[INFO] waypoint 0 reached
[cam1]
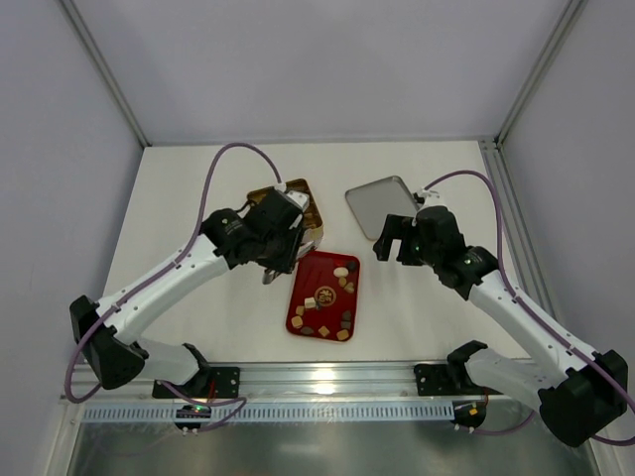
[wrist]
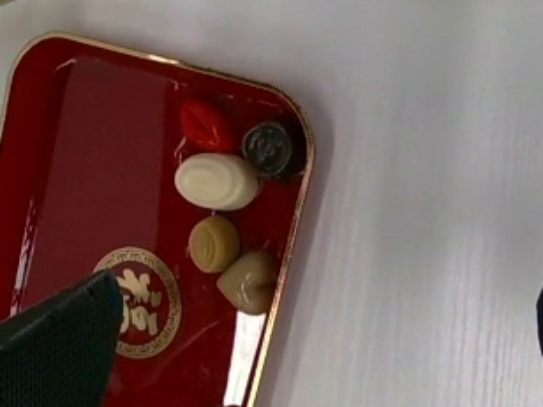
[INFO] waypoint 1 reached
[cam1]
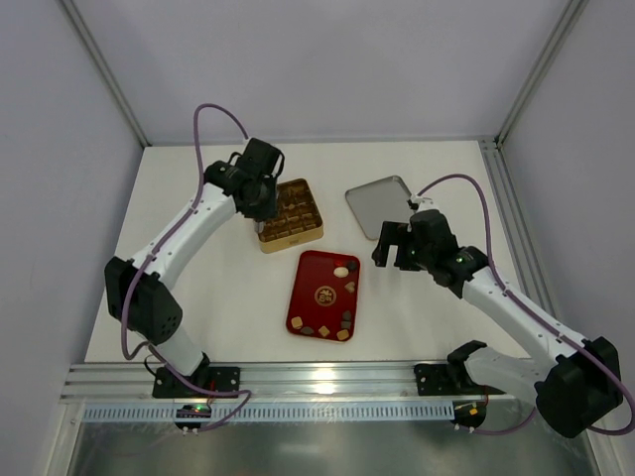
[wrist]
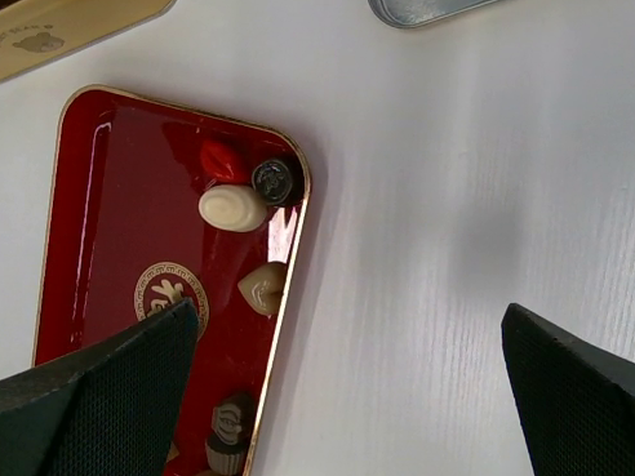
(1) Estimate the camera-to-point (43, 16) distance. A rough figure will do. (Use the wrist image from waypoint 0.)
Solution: about 37 cm
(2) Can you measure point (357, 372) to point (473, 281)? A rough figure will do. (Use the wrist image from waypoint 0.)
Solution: about 7 cm
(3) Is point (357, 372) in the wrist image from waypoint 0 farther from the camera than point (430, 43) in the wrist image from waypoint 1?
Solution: yes
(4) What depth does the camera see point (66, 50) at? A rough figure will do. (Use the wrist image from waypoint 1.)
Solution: about 32 cm
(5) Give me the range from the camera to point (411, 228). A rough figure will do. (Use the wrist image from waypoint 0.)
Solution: about 29 cm
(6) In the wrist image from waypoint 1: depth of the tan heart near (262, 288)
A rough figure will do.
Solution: about 28 cm
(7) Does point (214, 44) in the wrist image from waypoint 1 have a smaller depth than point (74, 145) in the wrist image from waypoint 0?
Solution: yes
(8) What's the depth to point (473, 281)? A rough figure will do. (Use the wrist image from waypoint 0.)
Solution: about 28 cm
